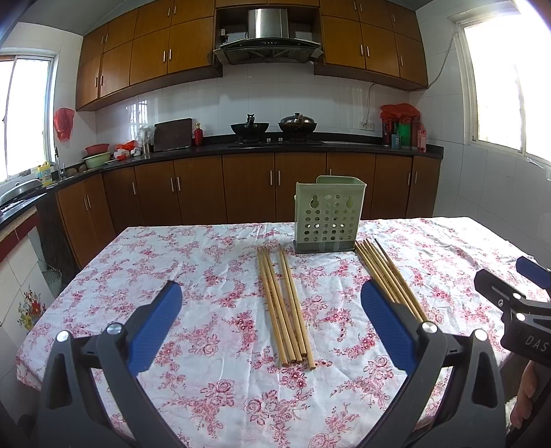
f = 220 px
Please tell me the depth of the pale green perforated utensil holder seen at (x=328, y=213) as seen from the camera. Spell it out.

Thirty-nine centimetres

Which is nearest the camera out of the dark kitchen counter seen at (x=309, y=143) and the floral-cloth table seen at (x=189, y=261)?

The floral-cloth table

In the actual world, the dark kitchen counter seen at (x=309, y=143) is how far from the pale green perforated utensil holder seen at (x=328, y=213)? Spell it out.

One hundred twenty-eight centimetres

